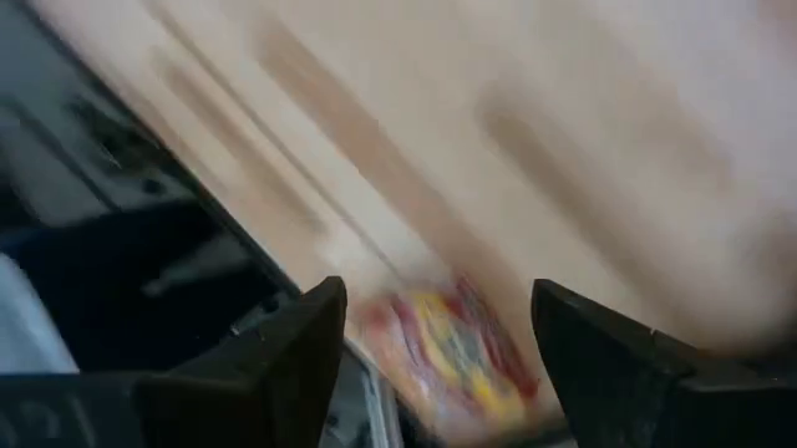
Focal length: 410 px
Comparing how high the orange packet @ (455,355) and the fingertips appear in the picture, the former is lower.
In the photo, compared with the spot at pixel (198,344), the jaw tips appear higher.
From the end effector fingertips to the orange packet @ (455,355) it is 21 cm.
